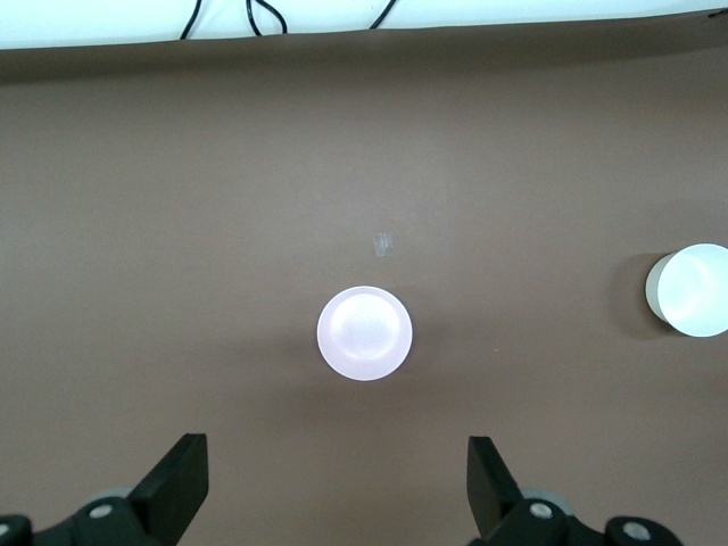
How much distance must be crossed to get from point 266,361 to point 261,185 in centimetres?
24.0

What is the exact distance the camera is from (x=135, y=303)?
605 mm

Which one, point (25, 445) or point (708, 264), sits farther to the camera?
point (25, 445)

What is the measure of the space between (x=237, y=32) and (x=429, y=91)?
26.9 cm

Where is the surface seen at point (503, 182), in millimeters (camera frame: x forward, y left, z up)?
(591, -182, 128)

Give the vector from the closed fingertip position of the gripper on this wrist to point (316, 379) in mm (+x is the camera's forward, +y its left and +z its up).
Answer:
(447, 60, -78)

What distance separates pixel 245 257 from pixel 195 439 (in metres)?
0.478

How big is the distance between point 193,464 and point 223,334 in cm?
49.2

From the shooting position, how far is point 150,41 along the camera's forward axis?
1.936 feet

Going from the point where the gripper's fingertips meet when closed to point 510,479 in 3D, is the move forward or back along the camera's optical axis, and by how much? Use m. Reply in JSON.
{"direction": "back", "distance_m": 0.044}

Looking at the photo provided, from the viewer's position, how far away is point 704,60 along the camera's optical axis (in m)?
0.578

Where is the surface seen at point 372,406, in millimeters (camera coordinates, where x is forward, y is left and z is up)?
(614, -7, -179)

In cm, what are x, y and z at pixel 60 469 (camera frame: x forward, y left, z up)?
(62.2, 43.6, -27.2)

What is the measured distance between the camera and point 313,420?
61.5 centimetres

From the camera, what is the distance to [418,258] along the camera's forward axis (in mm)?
599

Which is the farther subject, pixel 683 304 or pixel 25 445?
pixel 25 445

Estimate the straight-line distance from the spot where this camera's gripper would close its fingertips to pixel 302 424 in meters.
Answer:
0.481

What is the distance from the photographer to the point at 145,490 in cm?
11.5

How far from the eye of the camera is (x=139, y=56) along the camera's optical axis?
589mm

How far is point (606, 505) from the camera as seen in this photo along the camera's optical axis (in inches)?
24.46

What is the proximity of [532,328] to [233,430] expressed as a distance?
44.0 cm

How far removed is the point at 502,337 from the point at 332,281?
245 mm

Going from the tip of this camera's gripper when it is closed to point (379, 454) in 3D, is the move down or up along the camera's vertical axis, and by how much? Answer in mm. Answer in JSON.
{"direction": "down", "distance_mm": 186}

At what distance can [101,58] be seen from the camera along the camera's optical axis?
58.8 centimetres
